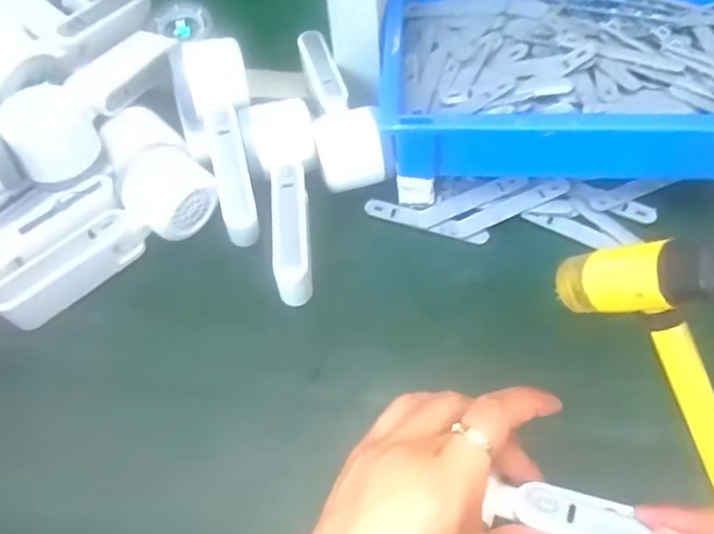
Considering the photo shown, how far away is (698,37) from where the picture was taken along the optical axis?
1.619 feet

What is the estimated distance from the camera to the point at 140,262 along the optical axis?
480mm

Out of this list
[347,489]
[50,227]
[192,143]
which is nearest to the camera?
[347,489]

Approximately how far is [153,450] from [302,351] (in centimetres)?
11.6

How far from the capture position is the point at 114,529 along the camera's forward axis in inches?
15.43

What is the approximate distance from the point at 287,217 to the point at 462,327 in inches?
5.62

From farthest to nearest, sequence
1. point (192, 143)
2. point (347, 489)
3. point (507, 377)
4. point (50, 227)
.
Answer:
point (192, 143) → point (50, 227) → point (507, 377) → point (347, 489)

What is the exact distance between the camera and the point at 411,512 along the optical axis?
285 mm

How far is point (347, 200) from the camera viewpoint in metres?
0.496

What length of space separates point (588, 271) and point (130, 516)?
0.314 m

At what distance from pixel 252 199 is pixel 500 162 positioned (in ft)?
0.629

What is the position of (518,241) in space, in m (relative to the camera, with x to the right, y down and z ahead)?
(0.119, -0.019, 0.470)

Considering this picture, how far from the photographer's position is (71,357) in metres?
0.453

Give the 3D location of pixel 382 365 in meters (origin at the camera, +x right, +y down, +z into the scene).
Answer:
(0.017, 0.066, 0.428)

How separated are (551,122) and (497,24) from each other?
0.424 feet

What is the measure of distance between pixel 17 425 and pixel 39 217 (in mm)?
142

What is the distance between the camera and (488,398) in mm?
306

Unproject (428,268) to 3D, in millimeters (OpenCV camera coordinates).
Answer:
(52, 1, 462)

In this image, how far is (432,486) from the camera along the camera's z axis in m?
0.286

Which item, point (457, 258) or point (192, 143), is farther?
point (192, 143)

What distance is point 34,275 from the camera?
0.435 metres

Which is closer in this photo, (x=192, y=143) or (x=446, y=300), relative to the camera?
(x=446, y=300)

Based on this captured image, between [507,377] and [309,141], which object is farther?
[309,141]
